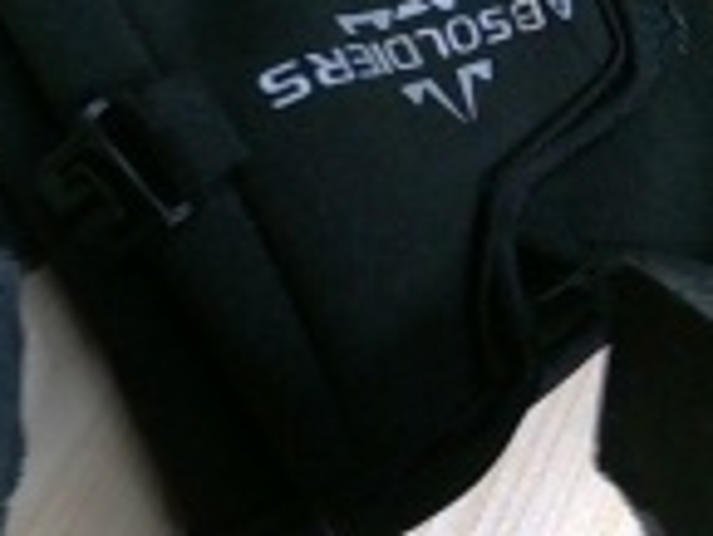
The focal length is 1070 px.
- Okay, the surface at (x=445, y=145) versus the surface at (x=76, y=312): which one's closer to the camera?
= surface at (x=76, y=312)
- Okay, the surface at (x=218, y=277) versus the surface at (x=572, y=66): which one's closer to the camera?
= surface at (x=218, y=277)
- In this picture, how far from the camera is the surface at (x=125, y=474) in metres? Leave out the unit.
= 0.113
